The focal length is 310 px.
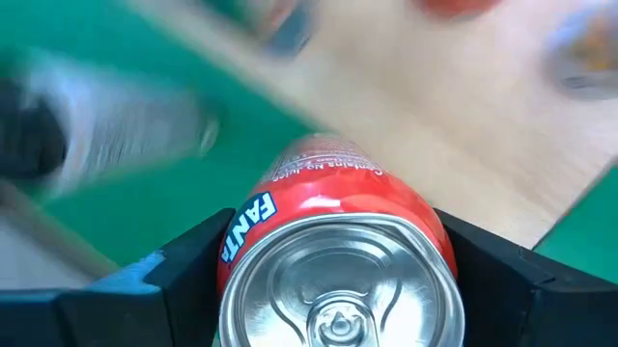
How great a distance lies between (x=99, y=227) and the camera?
0.32 metres

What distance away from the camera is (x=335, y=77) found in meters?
0.22

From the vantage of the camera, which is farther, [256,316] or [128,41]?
[128,41]

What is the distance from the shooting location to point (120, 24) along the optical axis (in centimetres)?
28.3

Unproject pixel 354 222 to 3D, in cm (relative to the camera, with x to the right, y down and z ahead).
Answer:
(1.1, 1.2, 7.7)

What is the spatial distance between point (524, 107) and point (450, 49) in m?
0.06

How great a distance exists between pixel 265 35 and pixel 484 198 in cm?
19.3

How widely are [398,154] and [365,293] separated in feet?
0.51

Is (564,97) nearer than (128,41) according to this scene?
Yes

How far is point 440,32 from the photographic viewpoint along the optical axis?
0.675ft

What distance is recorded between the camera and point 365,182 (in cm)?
8.4

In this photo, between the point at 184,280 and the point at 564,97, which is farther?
the point at 564,97

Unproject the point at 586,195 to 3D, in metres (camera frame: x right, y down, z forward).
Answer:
(0.188, 0.014, 0.210)

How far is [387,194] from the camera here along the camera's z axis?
8.3 centimetres

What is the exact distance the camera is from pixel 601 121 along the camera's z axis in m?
0.20

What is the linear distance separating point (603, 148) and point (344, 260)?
8.84 inches

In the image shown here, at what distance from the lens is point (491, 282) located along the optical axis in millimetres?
72
